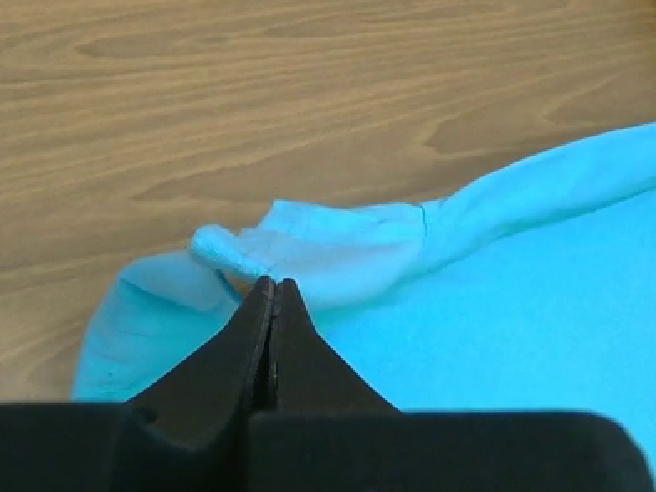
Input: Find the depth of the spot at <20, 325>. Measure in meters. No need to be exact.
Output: 0.30
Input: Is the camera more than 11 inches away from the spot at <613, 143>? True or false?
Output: True
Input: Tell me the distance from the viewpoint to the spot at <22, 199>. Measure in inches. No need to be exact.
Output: 13
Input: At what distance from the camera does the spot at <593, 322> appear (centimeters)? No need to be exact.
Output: 42
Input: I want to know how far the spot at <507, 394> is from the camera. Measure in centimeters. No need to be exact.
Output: 37
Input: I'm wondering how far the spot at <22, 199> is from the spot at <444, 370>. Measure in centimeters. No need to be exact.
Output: 24
